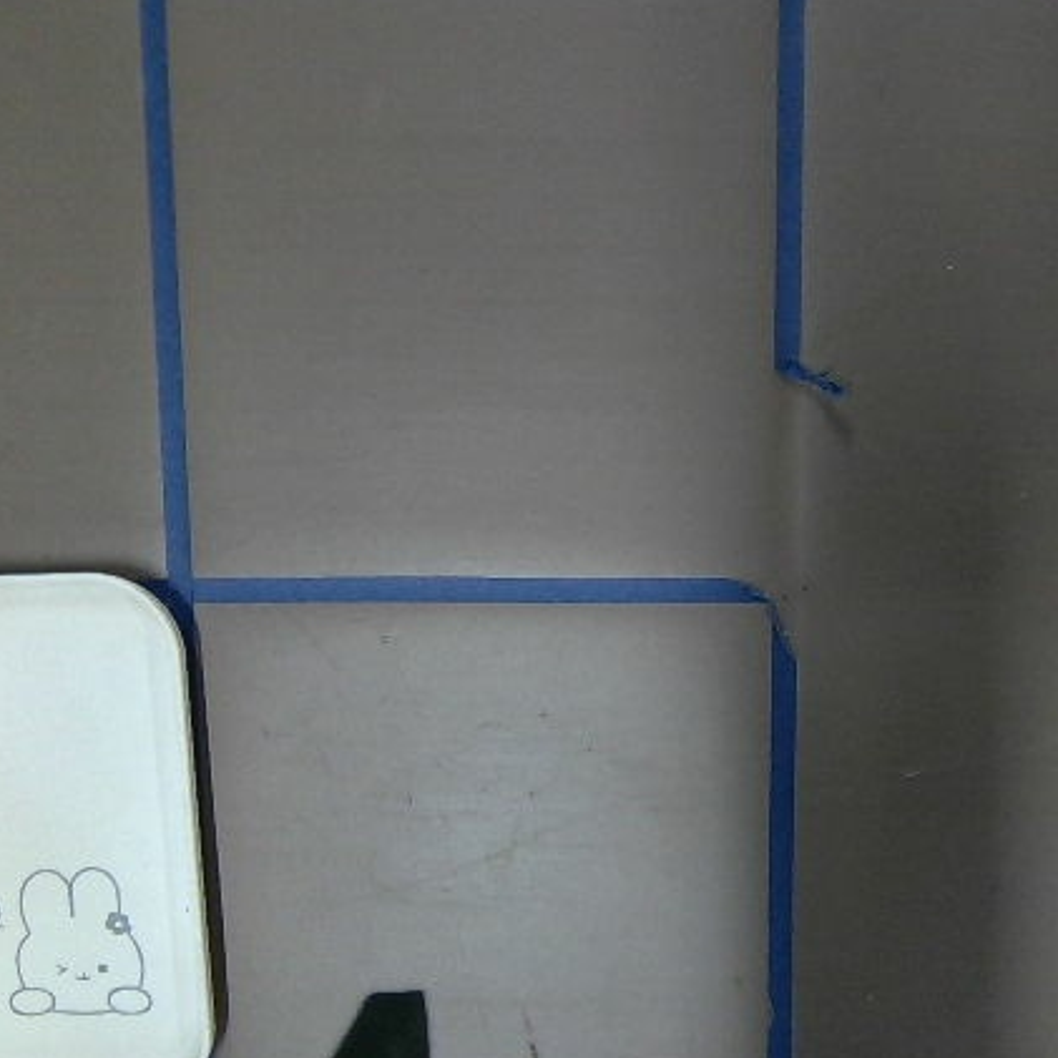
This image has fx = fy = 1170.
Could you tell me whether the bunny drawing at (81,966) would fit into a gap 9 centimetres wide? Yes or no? yes
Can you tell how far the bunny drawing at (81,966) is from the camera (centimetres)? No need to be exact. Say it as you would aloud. forty-eight centimetres
